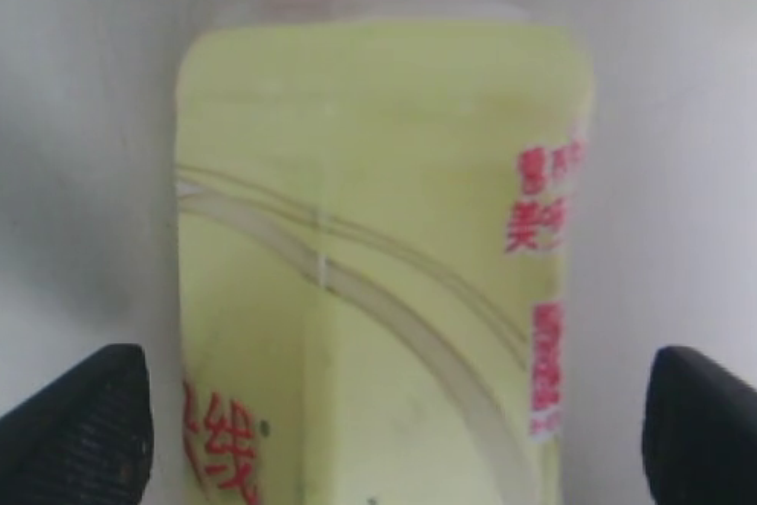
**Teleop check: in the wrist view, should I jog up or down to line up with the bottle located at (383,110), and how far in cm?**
Up 5.1cm

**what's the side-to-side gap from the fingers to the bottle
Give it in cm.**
Left 0.3cm

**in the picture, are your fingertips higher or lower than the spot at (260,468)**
Higher

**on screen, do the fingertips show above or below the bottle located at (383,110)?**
Below

